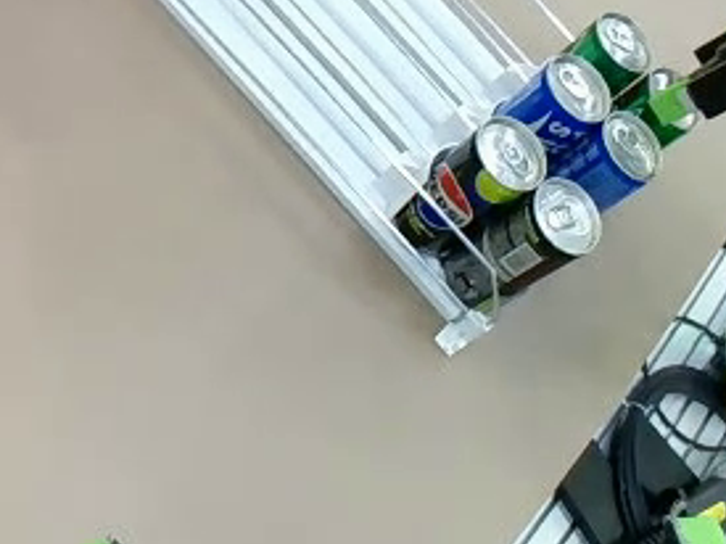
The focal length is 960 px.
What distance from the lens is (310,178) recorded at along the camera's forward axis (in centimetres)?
66.4

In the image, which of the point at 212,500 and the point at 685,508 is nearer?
the point at 212,500

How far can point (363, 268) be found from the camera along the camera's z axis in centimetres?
65.8

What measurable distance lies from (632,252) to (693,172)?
13.6 centimetres

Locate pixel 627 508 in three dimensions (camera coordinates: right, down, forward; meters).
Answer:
(0.248, 0.220, 0.854)

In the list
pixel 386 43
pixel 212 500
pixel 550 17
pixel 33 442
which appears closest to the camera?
pixel 33 442

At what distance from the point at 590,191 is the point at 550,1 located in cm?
30.3

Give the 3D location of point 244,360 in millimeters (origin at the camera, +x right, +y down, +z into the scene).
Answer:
(-74, 55, 594)

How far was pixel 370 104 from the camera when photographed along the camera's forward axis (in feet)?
2.313

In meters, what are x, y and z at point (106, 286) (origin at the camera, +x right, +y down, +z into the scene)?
(-0.156, 0.009, 0.570)

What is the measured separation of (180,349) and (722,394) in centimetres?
64.3

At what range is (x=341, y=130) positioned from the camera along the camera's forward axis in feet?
2.248

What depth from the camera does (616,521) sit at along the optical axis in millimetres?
848

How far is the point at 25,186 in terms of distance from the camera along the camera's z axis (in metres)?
0.569

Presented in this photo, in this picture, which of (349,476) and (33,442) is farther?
(349,476)

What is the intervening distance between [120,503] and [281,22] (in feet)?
1.220

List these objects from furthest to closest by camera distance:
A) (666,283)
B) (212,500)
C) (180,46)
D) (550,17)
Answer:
(550,17) → (666,283) → (180,46) → (212,500)

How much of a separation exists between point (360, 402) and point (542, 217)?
0.550ft

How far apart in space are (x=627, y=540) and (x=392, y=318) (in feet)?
1.176

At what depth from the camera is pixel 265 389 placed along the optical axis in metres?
0.593

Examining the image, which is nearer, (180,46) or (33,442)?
(33,442)

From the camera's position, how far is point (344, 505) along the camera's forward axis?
58.8 centimetres

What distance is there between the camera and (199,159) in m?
0.631
